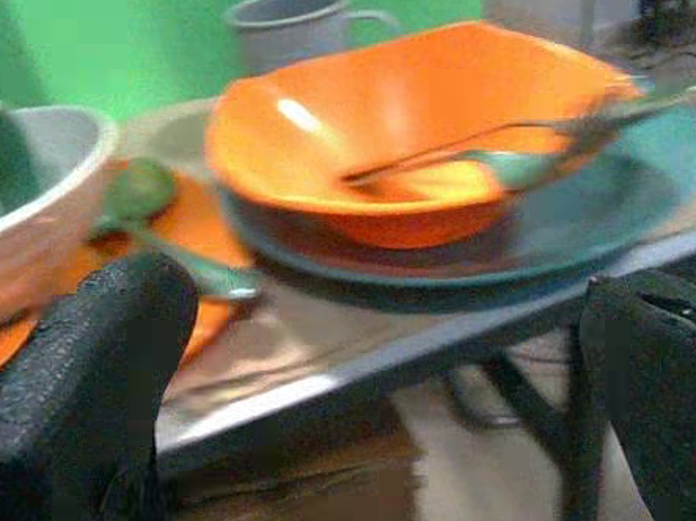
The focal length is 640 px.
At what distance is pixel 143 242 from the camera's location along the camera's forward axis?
0.312 m

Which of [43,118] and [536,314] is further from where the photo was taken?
[43,118]

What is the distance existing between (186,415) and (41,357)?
0.188 meters

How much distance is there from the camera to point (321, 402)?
0.246m

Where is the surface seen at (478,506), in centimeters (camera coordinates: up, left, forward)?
(-34.5, -18.3, 91.1)

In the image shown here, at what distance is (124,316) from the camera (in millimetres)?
76

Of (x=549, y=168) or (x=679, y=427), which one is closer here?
(x=679, y=427)

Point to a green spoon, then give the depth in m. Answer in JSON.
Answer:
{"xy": [142, 190], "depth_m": 0.342}

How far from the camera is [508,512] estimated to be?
90.0 centimetres

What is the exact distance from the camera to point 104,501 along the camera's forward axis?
6.9 cm

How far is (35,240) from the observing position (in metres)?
0.260

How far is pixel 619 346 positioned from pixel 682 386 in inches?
0.58

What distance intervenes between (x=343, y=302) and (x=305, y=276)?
2.5cm

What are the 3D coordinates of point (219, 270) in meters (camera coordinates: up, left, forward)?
(-0.004, 0.055, 0.272)

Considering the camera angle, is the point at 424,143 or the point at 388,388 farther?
the point at 424,143

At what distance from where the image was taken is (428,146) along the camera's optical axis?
0.350m

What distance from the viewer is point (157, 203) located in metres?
0.343

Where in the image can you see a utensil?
(517,149)

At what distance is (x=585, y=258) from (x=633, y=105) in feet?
0.197
